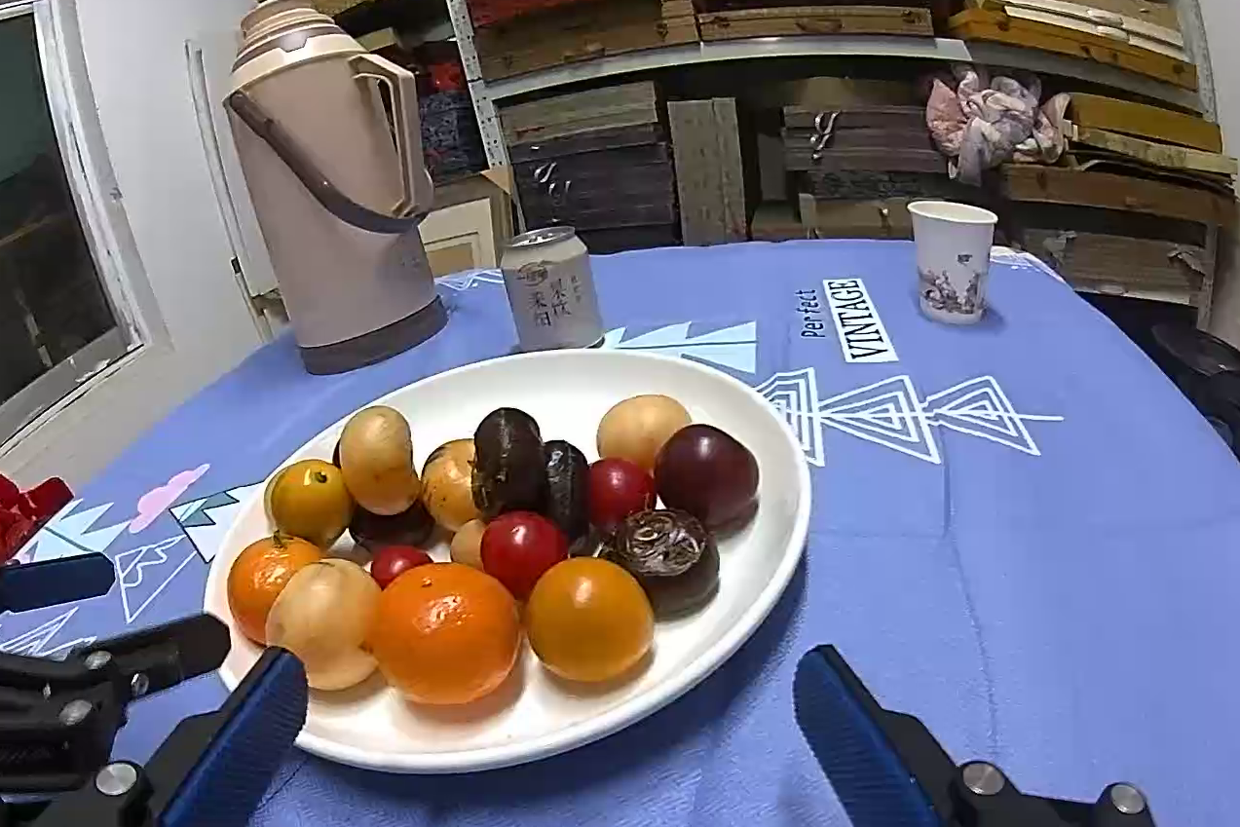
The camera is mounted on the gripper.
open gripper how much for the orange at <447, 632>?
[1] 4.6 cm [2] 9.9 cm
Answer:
[1] 4.6 cm
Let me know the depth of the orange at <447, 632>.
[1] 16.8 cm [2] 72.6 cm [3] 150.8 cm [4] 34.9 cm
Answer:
[1] 16.8 cm
